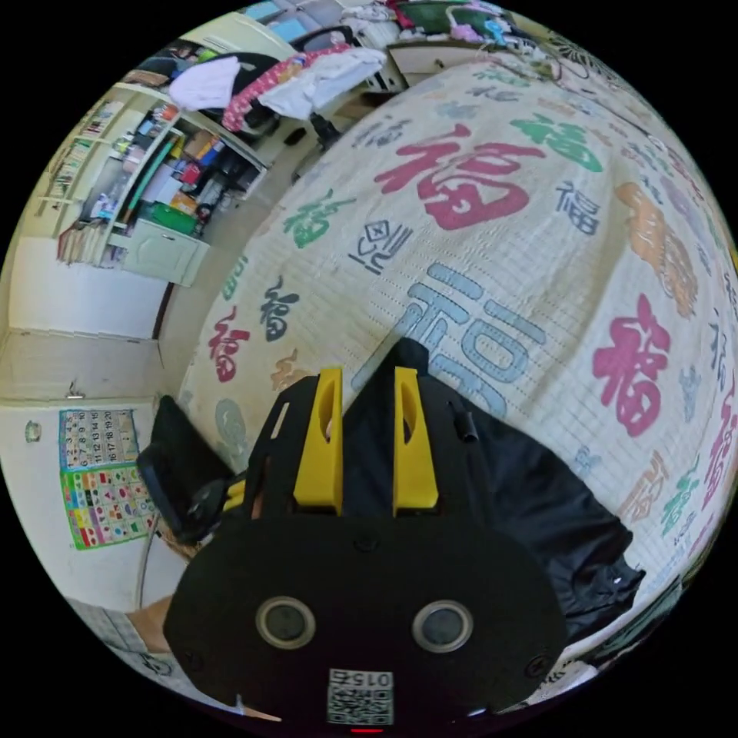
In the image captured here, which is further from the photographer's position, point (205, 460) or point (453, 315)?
point (205, 460)

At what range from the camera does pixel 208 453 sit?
34.1 cm

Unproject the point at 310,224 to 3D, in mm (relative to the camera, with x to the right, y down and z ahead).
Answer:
(-97, -239, 285)

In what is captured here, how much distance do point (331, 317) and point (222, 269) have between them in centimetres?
155.9

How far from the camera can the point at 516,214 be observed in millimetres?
172

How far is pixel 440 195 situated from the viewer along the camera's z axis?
0.681ft

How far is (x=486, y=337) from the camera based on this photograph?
7.55 inches

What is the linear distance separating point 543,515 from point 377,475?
7.41 inches

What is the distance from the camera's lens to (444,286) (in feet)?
0.68

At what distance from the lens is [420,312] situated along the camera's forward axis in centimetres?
21.8

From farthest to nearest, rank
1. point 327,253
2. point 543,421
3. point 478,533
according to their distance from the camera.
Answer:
point 327,253 > point 543,421 > point 478,533

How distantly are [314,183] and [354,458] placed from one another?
1.496 ft

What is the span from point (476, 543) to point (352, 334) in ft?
0.76

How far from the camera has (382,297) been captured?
0.768 ft

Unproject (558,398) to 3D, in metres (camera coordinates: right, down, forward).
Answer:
(0.178, 0.020, 0.162)

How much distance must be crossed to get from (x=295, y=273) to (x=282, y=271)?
0.03m

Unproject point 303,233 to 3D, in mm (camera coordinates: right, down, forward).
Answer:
(-108, -225, 289)

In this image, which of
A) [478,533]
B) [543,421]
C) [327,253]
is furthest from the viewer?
[327,253]

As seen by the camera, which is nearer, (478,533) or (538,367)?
(478,533)

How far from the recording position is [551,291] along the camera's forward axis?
0.534 feet

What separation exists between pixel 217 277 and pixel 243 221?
0.46m

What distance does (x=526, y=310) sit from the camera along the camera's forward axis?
6.87 inches

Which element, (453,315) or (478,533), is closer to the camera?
(478,533)
